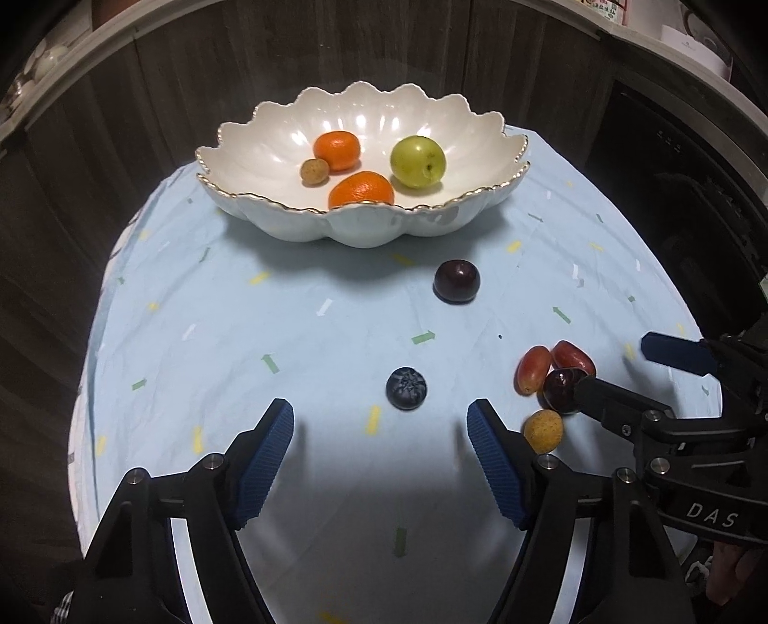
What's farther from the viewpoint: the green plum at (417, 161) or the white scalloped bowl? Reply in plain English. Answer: I think the green plum.
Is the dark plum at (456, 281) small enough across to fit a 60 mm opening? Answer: Yep.
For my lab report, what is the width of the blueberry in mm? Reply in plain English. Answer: Roughly 21 mm.
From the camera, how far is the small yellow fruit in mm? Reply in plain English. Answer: Roughly 123 mm from the viewpoint.
